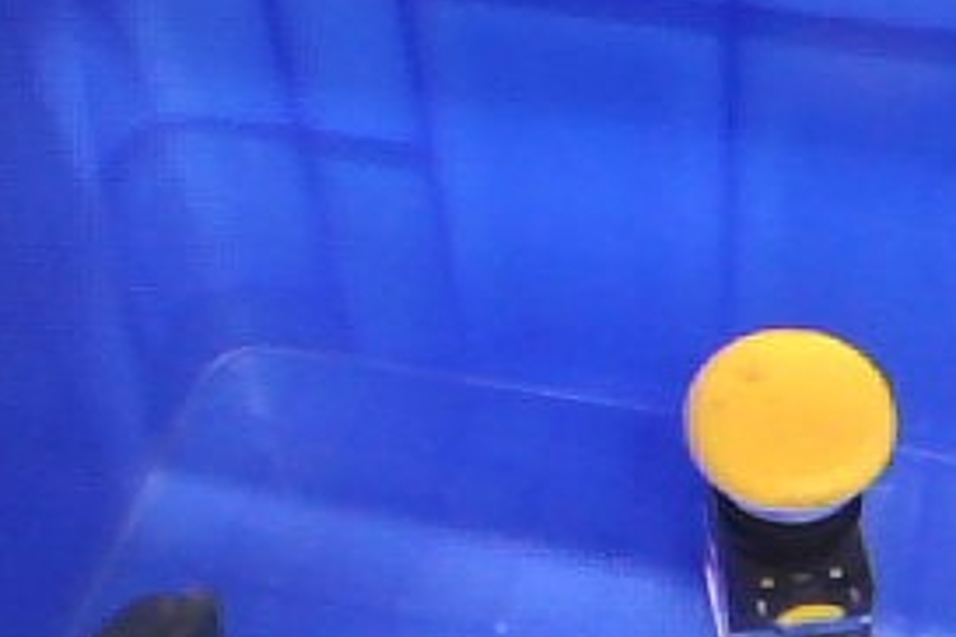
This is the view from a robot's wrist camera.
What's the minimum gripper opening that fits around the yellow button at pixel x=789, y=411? About 3.6 centimeters.
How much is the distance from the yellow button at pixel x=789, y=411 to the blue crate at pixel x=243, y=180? About 13.3 centimeters.
